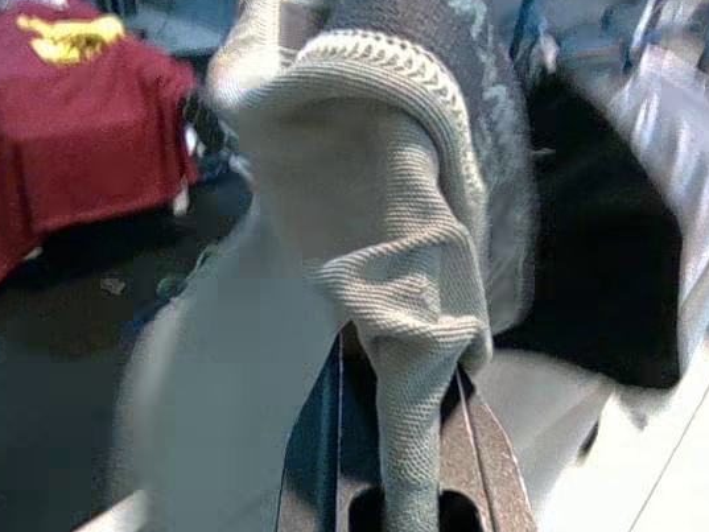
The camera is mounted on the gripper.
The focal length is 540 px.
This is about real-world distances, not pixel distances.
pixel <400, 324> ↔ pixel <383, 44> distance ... 0.042 m
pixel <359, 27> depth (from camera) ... 0.082 m
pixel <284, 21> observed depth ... 0.110 m
